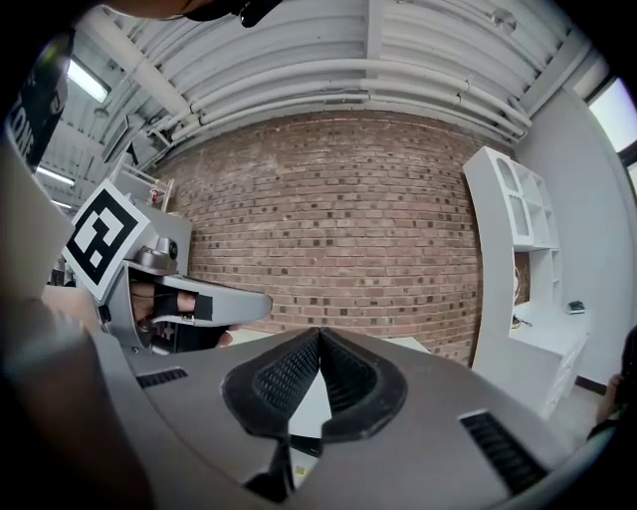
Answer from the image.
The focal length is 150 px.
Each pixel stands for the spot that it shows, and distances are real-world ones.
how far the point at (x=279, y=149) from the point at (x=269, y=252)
Approximately 84.9 centimetres

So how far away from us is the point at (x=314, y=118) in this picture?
Approximately 108.0 centimetres

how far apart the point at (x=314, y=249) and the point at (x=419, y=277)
Approximately 68.1 centimetres

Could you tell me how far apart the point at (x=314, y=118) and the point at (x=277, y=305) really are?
Approximately 157.2 centimetres

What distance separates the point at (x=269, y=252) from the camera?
Approximately 96.3 centimetres

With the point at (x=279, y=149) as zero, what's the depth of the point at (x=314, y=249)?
Approximately -14.0 centimetres

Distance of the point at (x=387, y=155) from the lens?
Approximately 94.8 centimetres

